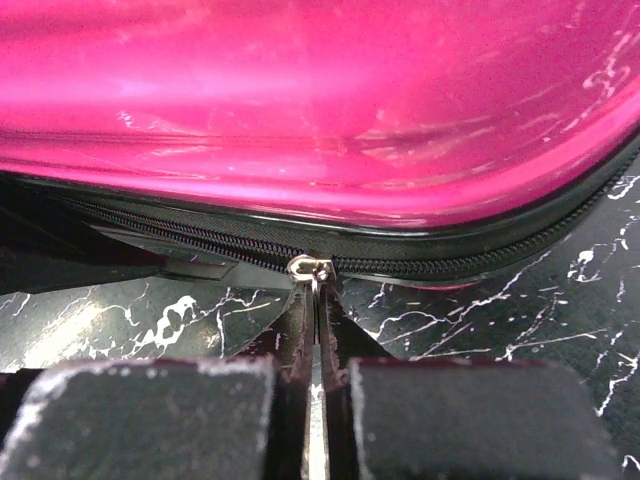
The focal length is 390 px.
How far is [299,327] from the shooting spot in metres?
0.100

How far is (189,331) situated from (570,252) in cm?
24.9

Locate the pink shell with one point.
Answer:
(320, 110)

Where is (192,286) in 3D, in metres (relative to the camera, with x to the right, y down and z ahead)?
(-0.096, 0.031, 0.286)

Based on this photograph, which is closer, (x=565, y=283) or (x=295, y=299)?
(x=295, y=299)

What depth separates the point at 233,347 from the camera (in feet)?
0.875

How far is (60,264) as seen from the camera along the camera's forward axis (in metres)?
0.148

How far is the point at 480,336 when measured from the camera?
22.1cm

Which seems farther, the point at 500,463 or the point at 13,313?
the point at 13,313

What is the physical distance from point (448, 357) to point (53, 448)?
22.0cm

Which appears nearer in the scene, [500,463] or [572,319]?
[500,463]

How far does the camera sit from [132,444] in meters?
0.030

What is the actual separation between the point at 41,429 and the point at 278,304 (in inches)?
9.20

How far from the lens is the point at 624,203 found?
0.694 ft

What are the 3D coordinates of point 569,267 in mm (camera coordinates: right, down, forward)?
(136, 13, 214)

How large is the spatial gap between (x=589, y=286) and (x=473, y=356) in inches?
2.85

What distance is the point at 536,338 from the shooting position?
21.3 cm

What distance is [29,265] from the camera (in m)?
0.139
